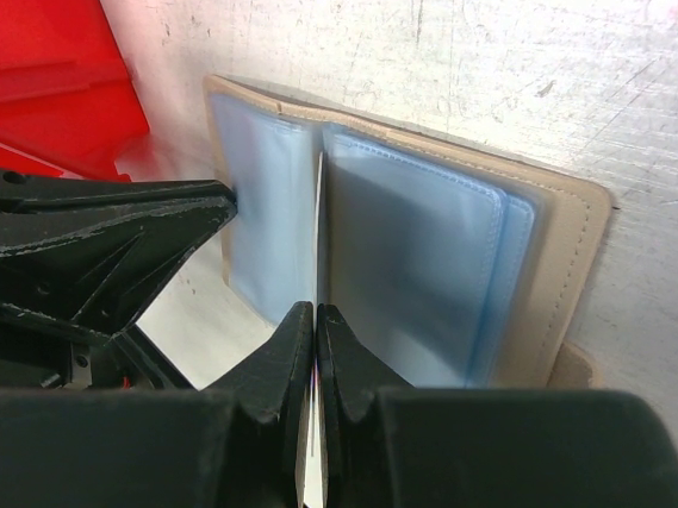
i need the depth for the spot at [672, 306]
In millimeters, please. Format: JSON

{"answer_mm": 98}

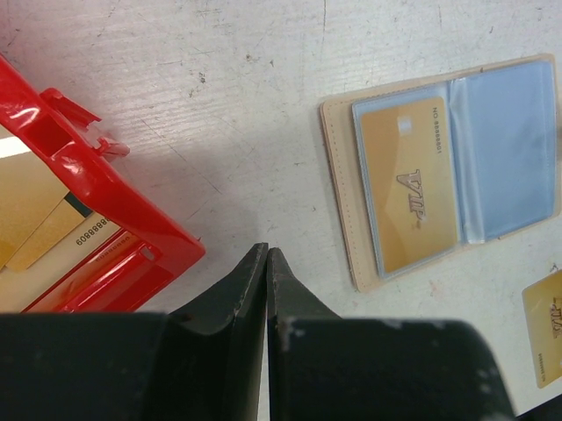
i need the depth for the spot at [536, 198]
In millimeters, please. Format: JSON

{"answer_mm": 211}

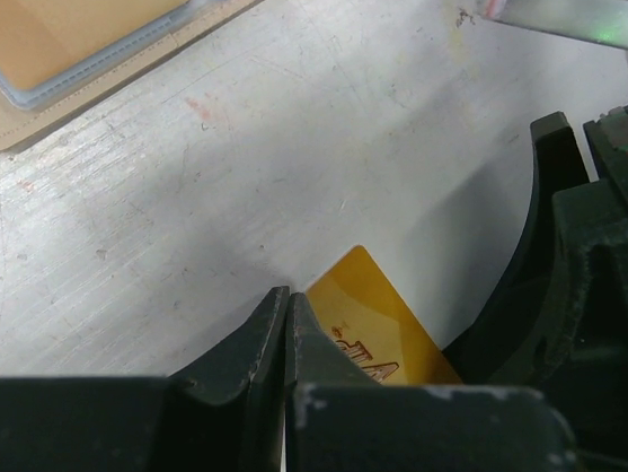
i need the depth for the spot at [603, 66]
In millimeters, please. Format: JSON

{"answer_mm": 191}

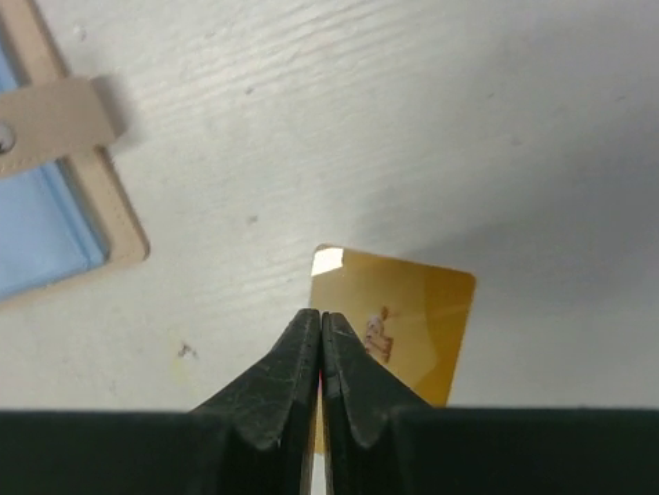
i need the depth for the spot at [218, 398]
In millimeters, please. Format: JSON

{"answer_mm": 84}

